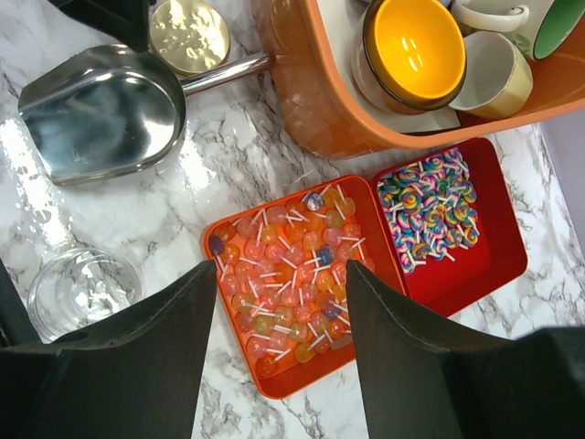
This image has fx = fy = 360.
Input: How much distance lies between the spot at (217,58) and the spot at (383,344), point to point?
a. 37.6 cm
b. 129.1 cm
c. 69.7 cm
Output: a
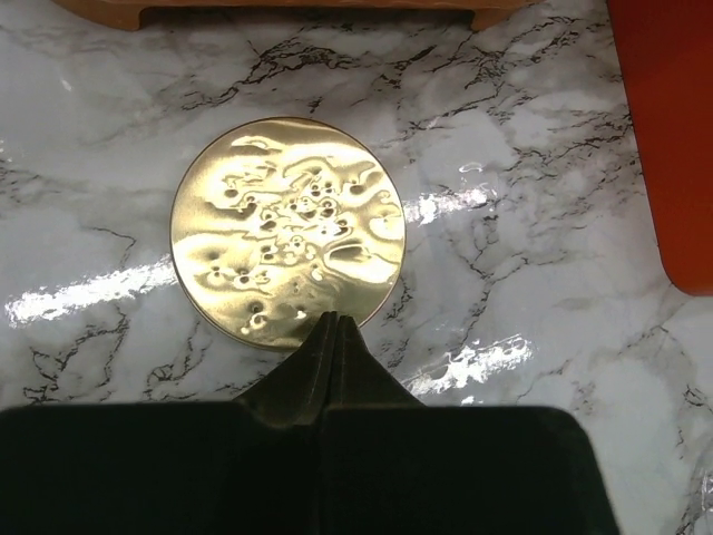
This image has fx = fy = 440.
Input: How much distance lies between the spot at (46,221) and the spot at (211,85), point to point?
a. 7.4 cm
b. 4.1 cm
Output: a
